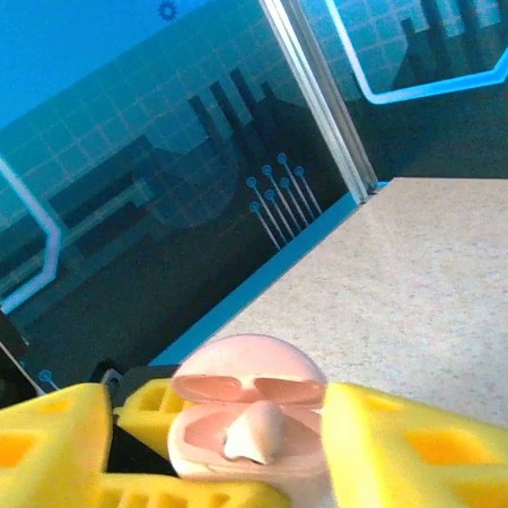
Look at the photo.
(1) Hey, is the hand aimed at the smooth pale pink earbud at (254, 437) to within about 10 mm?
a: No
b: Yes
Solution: a
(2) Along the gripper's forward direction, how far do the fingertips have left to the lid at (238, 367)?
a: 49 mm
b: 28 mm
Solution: b
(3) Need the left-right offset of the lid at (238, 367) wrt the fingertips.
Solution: 7 mm to the right
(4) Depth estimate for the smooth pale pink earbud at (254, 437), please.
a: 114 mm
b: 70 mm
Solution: a
